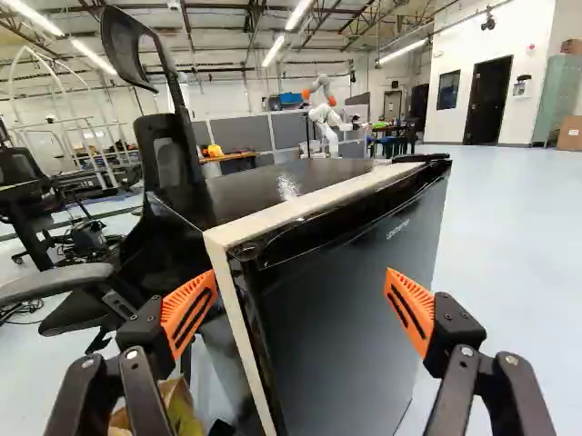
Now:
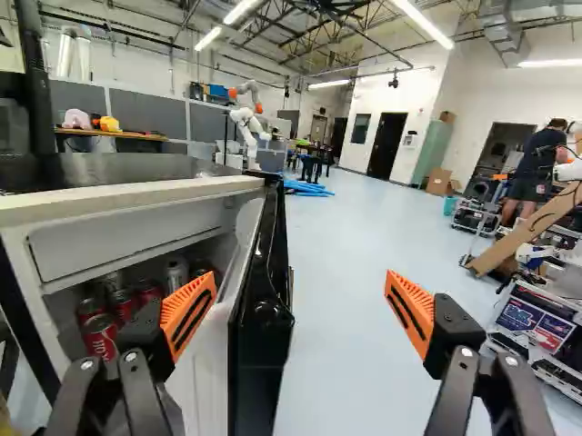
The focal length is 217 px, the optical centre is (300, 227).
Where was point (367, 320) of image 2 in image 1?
[526, 324]
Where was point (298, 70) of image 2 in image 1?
[362, 50]
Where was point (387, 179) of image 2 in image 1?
[495, 143]
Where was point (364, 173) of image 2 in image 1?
[460, 142]
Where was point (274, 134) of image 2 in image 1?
[354, 123]
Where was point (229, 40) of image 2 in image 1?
[291, 46]
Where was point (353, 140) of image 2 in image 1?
[439, 106]
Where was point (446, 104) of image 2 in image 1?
[568, 31]
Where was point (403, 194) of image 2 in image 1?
[524, 158]
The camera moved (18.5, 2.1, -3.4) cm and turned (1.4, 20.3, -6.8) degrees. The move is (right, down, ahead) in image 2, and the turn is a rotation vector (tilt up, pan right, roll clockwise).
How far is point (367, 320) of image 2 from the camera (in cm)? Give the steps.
Same point in image 1: (526, 324)
Lens distortion: too large to triangulate
Depth ≈ 127.3 cm
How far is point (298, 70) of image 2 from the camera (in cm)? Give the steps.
Same point in image 1: (362, 50)
Lens distortion: small
Without the rotation = (362, 50) rotated by (-1.4, -20.3, 6.8) degrees = (302, 71)
Shift in x = 302 - 298 = 4 px, too small to triangulate
Depth ≈ 679.7 cm
